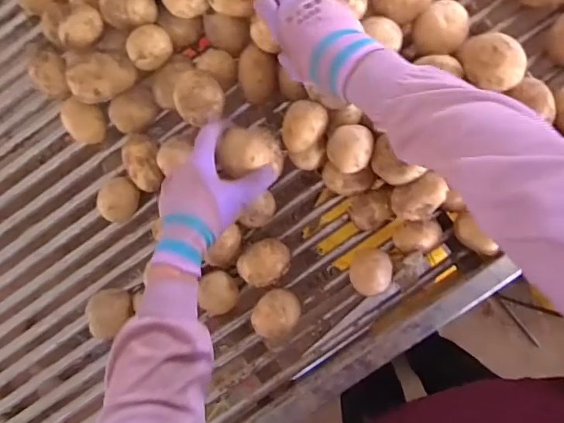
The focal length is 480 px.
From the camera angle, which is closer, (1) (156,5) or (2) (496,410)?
(2) (496,410)

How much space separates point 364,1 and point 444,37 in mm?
108

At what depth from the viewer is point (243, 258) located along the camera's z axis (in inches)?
23.25

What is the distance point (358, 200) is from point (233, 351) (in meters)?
0.253

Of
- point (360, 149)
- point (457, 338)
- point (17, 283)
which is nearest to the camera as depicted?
point (360, 149)

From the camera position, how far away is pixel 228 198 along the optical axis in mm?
479

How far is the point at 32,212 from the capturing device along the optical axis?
677 mm

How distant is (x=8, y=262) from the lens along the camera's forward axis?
0.677 meters

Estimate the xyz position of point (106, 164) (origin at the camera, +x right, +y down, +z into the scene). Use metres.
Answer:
(-0.242, -0.065, 0.658)

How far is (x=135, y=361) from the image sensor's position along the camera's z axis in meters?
0.418

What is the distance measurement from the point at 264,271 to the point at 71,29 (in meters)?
0.375

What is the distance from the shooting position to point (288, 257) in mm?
595

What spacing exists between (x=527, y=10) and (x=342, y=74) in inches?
12.99

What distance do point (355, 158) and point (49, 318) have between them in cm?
46.5

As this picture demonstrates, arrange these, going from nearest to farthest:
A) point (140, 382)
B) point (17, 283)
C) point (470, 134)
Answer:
point (470, 134) → point (140, 382) → point (17, 283)

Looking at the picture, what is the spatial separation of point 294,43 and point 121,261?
1.221ft

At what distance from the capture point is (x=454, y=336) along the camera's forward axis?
1254mm

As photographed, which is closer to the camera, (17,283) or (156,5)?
(156,5)

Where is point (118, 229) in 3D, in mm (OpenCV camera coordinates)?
(-221, 25, 645)

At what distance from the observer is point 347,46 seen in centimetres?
45.2

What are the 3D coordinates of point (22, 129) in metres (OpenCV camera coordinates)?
(-0.377, -0.118, 0.691)

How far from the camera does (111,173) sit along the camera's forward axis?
64.0 cm
